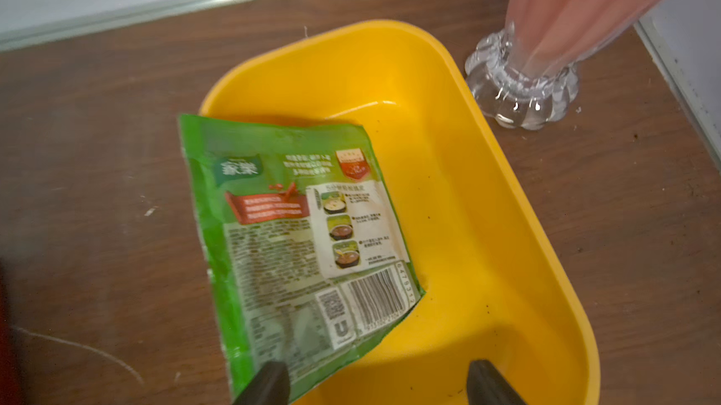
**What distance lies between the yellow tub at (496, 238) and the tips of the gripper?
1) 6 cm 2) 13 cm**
2

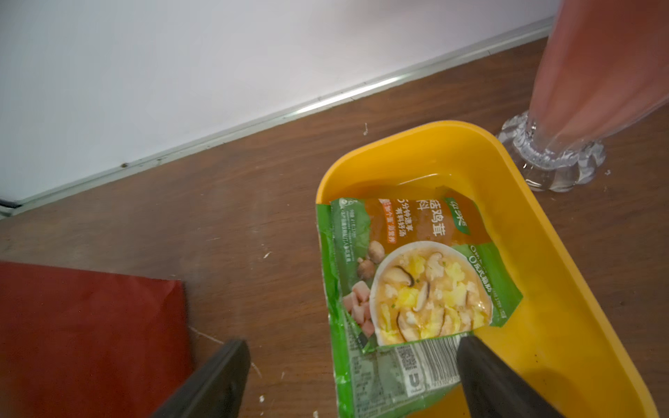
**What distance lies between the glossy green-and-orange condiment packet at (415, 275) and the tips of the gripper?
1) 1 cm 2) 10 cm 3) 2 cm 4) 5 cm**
2

